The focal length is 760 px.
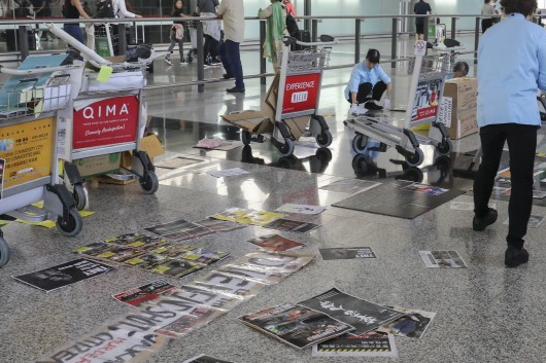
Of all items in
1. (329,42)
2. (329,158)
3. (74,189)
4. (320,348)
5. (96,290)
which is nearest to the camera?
(320,348)

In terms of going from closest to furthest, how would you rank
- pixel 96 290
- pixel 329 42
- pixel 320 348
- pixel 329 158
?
pixel 320 348 < pixel 96 290 < pixel 329 158 < pixel 329 42

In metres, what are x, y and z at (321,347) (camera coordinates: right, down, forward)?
(0.21, 0.70, 3.15)

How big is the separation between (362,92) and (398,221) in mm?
2099

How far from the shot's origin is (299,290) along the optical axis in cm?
379

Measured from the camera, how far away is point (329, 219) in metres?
5.02

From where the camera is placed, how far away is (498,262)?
13.6 feet

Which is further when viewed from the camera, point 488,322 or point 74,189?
point 74,189

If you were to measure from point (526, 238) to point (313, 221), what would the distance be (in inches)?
53.9

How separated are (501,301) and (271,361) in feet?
4.13

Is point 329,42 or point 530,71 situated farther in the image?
point 329,42

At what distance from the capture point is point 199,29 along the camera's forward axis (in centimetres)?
1120

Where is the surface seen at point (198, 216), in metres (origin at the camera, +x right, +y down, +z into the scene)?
(-0.49, 0.24, 5.12)

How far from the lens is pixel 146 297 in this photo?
3727 millimetres

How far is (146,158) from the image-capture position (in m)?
5.62

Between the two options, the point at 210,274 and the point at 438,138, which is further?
the point at 438,138

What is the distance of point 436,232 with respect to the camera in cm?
470

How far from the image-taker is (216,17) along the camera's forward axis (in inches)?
440

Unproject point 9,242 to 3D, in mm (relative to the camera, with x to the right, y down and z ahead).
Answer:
(-1563, 365, 4683)

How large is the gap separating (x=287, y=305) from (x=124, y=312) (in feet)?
2.48

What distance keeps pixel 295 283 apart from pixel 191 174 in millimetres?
2651

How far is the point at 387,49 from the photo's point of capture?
20399 mm

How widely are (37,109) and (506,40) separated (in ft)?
8.65
